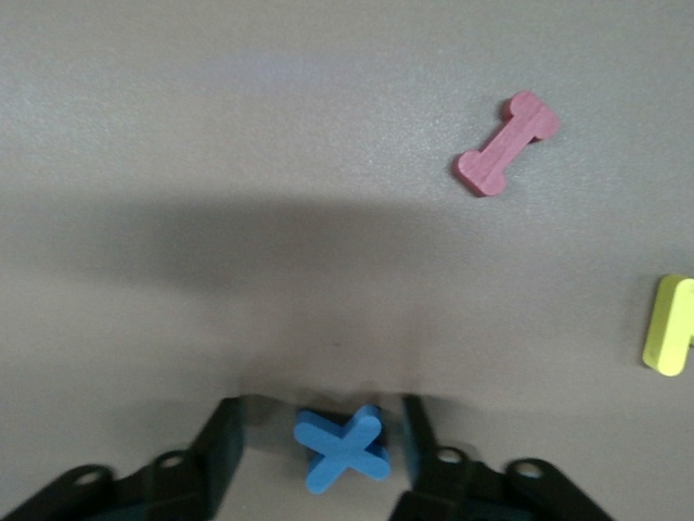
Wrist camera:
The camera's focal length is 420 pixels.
The camera sees the yellow letter located at 669,326 at a depth of 137 millimeters.
Straight-line distance, the dark red letter located at 508,142 to the yellow letter located at 669,326: 81 millimeters.
Looking through the camera, the dark red letter located at 508,142 is about 130 millimeters away.
The distance from the camera to the spot at pixel 323,444 comes out to 146 millimeters.
